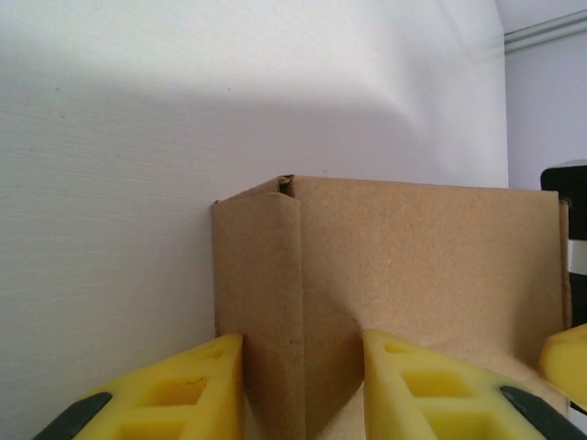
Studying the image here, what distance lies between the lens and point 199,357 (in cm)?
7.9

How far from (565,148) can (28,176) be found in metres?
0.844

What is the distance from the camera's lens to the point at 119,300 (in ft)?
0.287

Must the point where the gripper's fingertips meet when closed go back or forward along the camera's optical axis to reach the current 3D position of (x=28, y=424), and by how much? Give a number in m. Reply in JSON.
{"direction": "back", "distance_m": 0.021}

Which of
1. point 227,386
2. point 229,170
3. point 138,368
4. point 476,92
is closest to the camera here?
point 227,386

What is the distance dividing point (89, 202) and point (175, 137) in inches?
1.19

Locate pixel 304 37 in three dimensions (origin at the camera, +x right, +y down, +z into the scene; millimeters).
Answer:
(6, -78, 153)

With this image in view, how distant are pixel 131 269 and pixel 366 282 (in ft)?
0.193

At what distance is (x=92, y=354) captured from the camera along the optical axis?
3.23 inches

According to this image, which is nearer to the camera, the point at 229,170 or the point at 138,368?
the point at 138,368

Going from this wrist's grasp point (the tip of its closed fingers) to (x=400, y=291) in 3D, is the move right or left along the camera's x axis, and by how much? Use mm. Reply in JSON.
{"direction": "right", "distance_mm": 27}

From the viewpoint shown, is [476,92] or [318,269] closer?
[318,269]

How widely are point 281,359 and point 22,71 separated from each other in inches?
3.14

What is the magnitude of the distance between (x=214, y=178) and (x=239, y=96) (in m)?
0.031

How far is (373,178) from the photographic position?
0.206 m

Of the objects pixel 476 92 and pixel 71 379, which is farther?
pixel 476 92

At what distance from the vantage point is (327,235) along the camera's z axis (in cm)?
8.3

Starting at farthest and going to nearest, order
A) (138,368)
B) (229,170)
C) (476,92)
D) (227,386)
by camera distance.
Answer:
(476,92) → (229,170) → (138,368) → (227,386)

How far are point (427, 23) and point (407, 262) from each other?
0.280m

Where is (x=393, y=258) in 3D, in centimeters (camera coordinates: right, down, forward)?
(2.7, 1.0, 9.5)

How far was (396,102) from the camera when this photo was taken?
23.8 cm

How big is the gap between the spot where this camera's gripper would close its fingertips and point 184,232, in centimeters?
4.6

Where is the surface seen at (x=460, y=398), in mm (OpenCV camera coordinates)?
(30, 31, 62)

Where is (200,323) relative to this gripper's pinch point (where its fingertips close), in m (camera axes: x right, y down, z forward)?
(-0.029, -0.004, 0.014)

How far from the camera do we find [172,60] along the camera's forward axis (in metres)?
0.101

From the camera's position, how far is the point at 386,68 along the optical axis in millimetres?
226

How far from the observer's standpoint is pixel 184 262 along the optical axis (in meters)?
0.103
